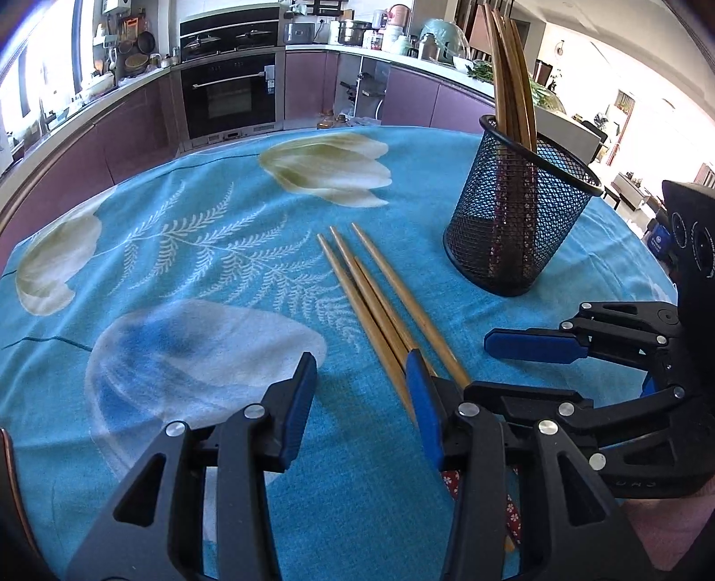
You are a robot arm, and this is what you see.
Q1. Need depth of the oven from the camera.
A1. 1582 millimeters

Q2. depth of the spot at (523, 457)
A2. 60 millimeters

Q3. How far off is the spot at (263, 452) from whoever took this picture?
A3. 63 millimeters

